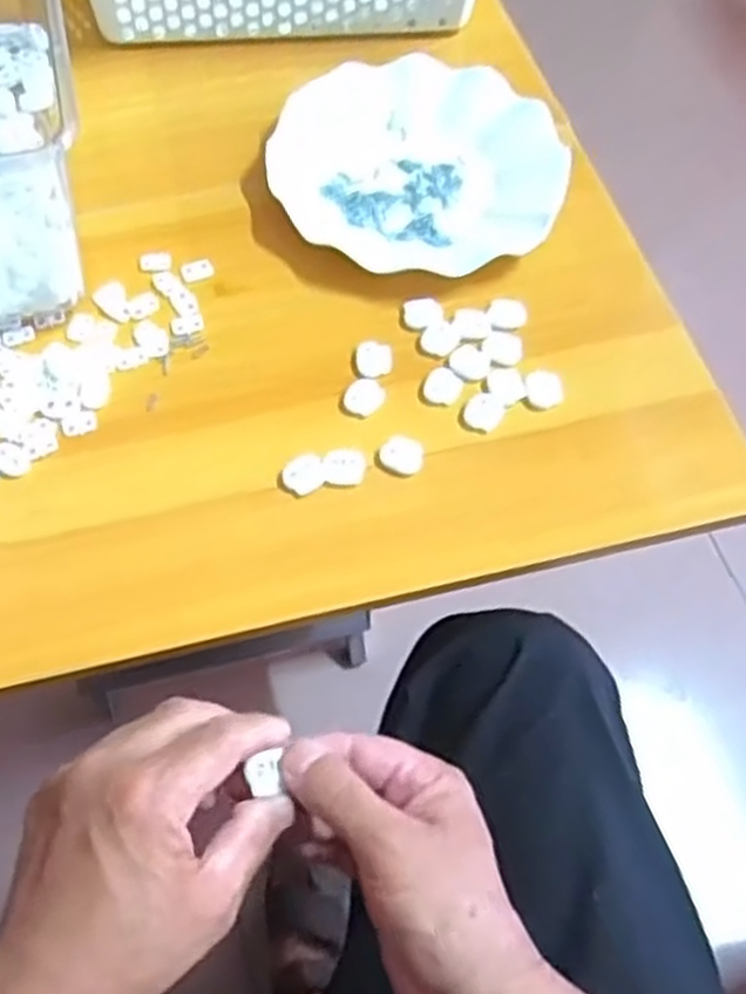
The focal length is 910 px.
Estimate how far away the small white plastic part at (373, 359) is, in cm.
52.2
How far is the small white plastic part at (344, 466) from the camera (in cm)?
49.5
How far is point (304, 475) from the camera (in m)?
0.485
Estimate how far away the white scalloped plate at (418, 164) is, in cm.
57.7
